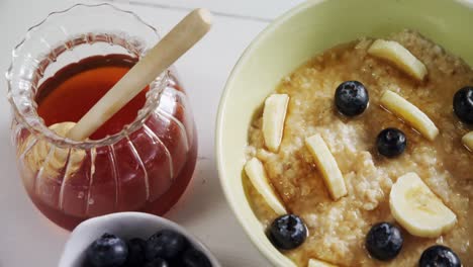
Q: Estimate the camera's range to point 0,15.
A) 0.378 m
B) 0.133 m
C) 0.224 m
D) 0.636 m
A: D
Q: Find the real distance, not the image one, between the blueberry located at 165,245 and point 73,196.
A) 0.054 m
B) 0.027 m
A: A
Q: how far the jar rim located at 88,143 from the banana slice located at 419,207
A) 0.401 m
B) 0.150 m
C) 0.245 m
D) 0.654 m
A: B
Q: depth from camera for point 83,25
A) 0.583 m
B) 0.382 m
A: A
